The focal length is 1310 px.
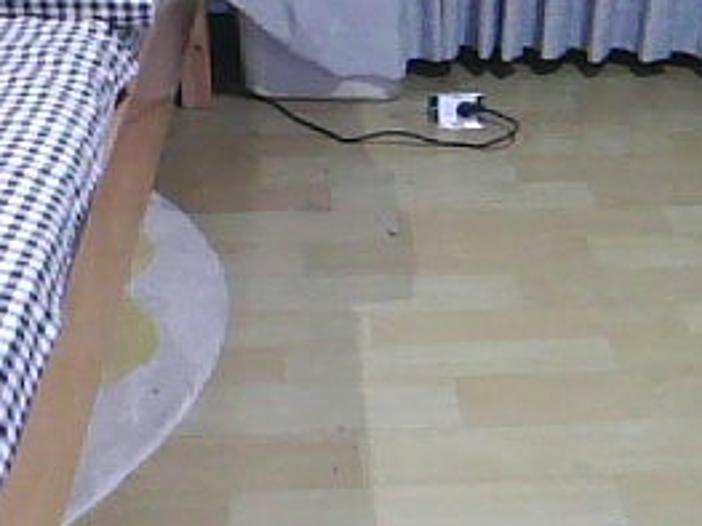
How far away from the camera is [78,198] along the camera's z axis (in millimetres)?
1380

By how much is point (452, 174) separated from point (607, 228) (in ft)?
1.160

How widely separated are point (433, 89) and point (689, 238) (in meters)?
0.855

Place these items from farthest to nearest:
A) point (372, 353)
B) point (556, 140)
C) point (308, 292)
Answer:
point (556, 140) > point (308, 292) > point (372, 353)

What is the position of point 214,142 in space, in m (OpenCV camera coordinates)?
(-0.265, -0.235, 2.691)

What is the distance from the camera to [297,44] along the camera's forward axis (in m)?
2.794

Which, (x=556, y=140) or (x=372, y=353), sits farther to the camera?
(x=556, y=140)

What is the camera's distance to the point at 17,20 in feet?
5.723

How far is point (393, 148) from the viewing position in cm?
268.5

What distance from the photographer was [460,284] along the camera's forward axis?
7.091 feet

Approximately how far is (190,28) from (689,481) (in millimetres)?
1410

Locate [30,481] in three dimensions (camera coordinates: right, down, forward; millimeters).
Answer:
(-257, 179, 1110)

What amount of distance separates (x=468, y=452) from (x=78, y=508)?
0.492 metres

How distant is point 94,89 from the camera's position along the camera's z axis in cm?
159.5

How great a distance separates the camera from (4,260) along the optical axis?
3.859 feet

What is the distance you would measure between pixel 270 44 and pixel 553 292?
99.4 centimetres

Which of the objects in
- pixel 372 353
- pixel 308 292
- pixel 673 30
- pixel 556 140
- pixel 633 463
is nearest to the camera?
pixel 633 463

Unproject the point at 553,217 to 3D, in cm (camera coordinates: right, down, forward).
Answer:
(36.9, -8.3, 239.8)

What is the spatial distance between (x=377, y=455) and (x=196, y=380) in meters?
0.303

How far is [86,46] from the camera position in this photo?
1.680 metres

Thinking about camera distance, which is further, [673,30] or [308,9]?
[673,30]

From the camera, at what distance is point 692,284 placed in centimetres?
215.8

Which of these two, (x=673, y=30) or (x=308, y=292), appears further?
(x=673, y=30)
